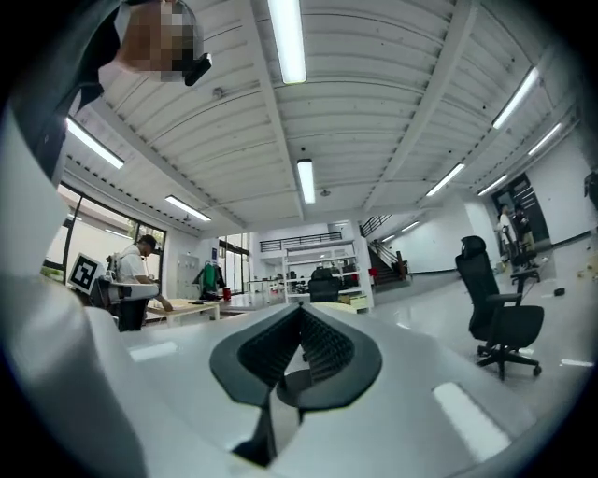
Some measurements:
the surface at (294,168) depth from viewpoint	91.8 inches.
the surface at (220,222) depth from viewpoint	155.4 inches.
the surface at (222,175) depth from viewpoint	86.7 inches.
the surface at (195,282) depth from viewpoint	66.4 inches.
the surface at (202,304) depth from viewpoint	62.2 inches.
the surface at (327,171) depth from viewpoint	96.7 inches.
